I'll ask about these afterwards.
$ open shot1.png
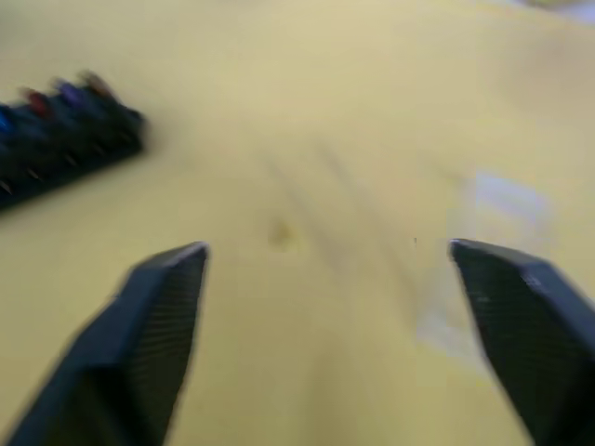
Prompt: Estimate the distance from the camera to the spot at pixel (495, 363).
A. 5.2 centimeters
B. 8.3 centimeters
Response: B. 8.3 centimeters

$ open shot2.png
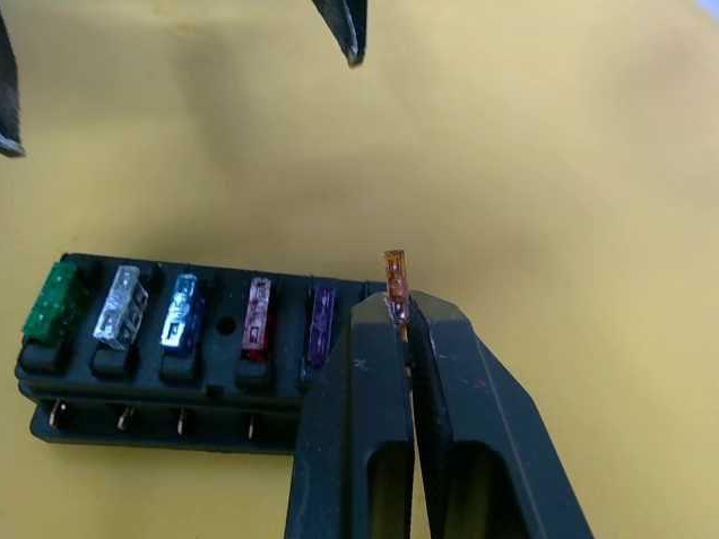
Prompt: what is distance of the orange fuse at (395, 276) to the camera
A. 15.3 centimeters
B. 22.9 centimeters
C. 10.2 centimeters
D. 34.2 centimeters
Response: C. 10.2 centimeters

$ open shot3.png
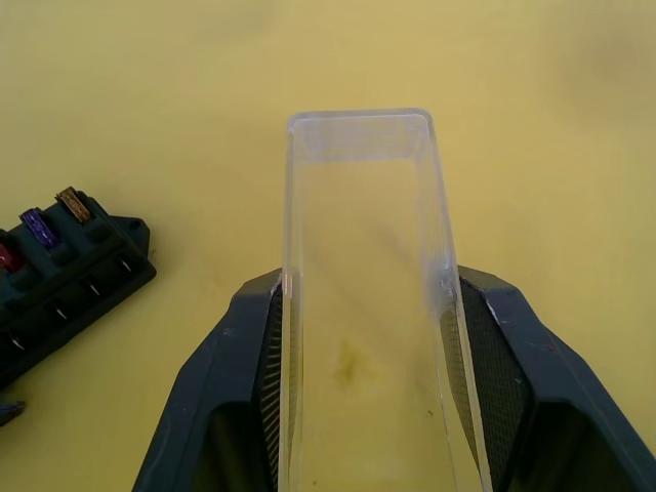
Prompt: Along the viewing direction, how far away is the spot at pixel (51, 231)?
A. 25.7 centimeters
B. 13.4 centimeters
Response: B. 13.4 centimeters

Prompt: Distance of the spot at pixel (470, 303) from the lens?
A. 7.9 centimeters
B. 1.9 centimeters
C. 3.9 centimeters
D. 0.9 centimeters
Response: A. 7.9 centimeters

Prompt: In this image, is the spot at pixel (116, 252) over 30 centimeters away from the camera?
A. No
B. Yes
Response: A. No

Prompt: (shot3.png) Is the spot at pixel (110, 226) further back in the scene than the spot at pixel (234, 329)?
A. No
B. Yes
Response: B. Yes

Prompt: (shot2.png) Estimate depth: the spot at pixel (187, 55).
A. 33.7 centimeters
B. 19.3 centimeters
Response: B. 19.3 centimeters

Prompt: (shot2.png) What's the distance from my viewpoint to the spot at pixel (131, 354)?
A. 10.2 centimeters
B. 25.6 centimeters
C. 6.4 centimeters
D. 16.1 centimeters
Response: A. 10.2 centimeters

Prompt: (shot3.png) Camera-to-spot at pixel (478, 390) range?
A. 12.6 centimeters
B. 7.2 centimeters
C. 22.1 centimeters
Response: B. 7.2 centimeters

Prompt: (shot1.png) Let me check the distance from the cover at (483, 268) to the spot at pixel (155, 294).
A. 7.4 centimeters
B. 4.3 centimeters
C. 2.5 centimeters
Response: A. 7.4 centimeters

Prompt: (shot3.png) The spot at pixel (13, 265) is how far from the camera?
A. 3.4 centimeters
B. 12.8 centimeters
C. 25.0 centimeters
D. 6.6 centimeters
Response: B. 12.8 centimeters

